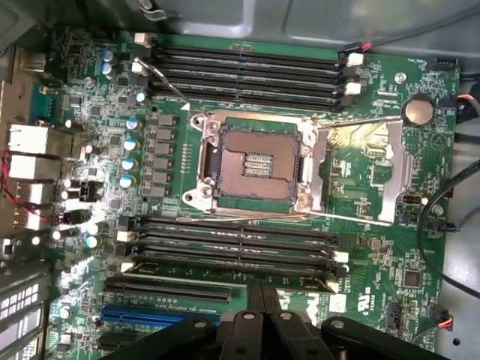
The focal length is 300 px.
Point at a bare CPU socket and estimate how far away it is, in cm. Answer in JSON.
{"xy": [255, 167], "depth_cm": 21.7}
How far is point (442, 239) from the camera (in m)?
0.21
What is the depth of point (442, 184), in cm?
21.5
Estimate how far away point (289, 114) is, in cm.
21.7
